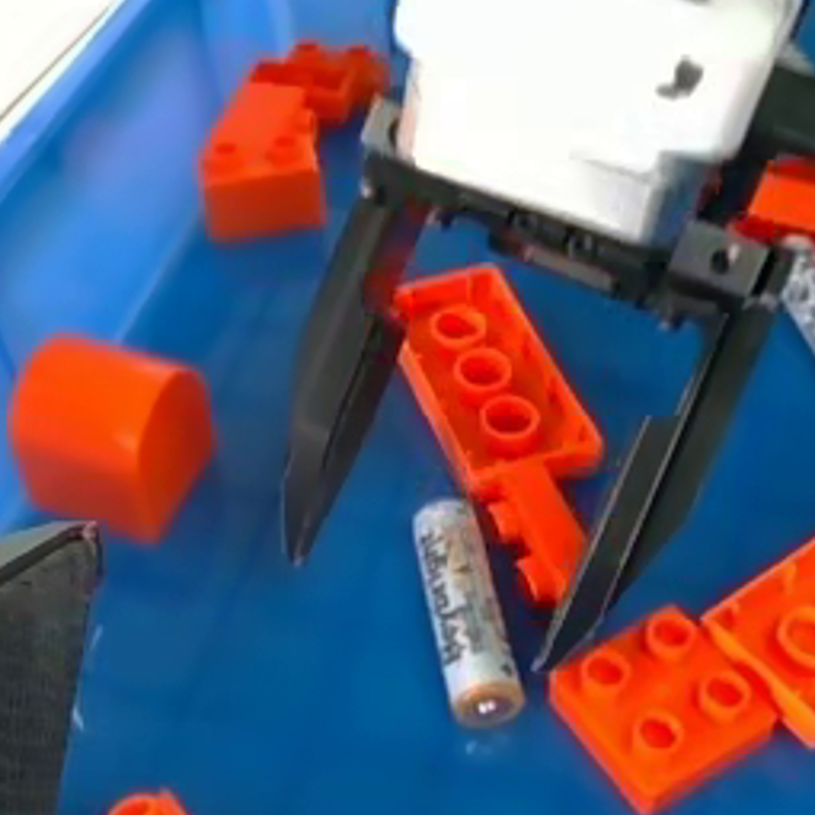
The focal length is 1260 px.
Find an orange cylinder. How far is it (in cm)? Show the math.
Location: (100, 426)
Opposite edges: (11, 409), (207, 467)
Size in the image = sqrt((207 - 11)^2 + (467 - 409)^2) = 204 px
Real size ≈ 4.2 cm
Distance from the camera = focal length * real size / size in the image = 1260 * 4.2 / 204 = 25.9 cm
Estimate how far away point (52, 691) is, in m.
0.089
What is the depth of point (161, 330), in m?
0.300
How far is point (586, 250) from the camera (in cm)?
19.7
